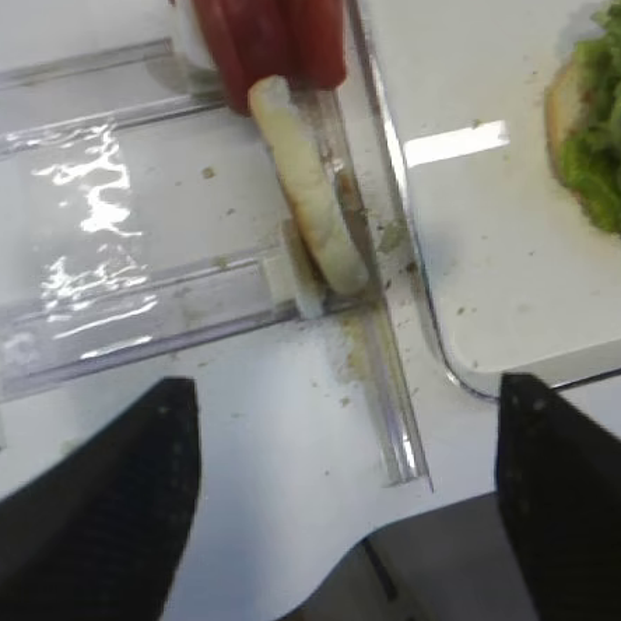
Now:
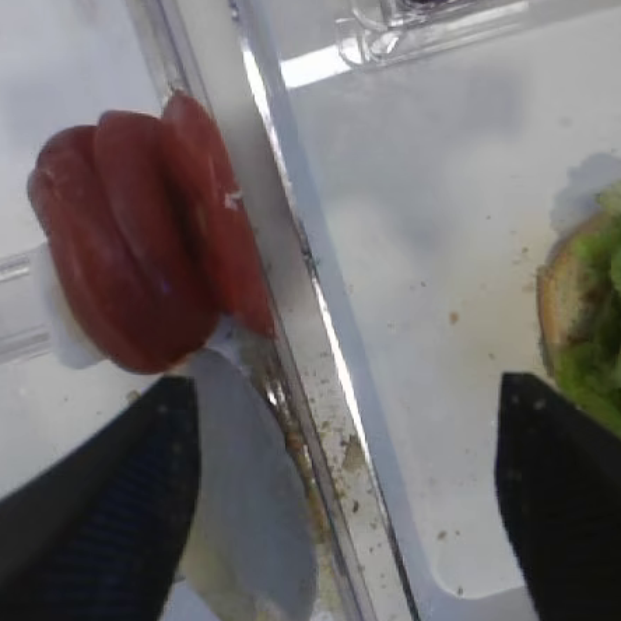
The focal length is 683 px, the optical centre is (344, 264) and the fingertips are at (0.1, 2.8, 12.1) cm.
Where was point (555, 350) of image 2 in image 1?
[559, 145]
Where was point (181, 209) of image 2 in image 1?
out of view
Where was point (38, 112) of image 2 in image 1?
out of view
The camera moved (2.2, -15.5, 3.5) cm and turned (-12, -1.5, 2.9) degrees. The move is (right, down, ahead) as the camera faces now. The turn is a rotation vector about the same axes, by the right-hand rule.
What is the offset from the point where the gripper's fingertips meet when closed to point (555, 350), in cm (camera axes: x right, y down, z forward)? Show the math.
Same point in image 1: (559, 145)
Lens distortion: small
Without the rotation = (559, 145) rotated by (12, 1.5, -2.9) degrees = (583, -24)
Shift in y = -24 - 350 = -374 px
Pixels from centre = -24 - 264 = -288 px
Depth = (focal length * move down - pixels from centre * move ahead) / shift = (683 * (-15.5) - (-288) * 3.5) / (-374) = (-10586.5 - (-1008)) / (-374) = -9578.5 / (-374) = 25.6 cm
Right of the camera = (x - centre x) * depth / focal length = (555 - 344) * 25.6 / 683 = 7.9 cm
Down from the camera = (y - centre y) * depth / focal length = (350 - 264) * 25.6 / 683 = 3.2 cm
From the fingertips = (right, down, depth) - fingertips = (7.9, 3.2, 25.6) - (0.1, 2.8, 12.1) = (7.8, 0.4, 13.5) cm
If I closed now, would that point be between the fingertips? no
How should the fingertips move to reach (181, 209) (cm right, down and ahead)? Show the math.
Same point in image 1: out of view, so can't triangulate
Estimated depth ≈ 20.9 cm
Right of the camera = (x - centre x) * depth / focal length = (181 - 344) * 20.9 / 683 = -5.0 cm
Down from the camera = (y - centre y) * depth / focal length = (209 - 264) * 20.9 / 683 = -1.7 cm
From the fingertips = (right, down, depth) - fingertips = (-5.0, -1.7, 20.9) - (0.1, 2.8, 12.1) = (-5.1, -4.5, 8.8) cm
If I closed now, would that point be between the fingertips? no
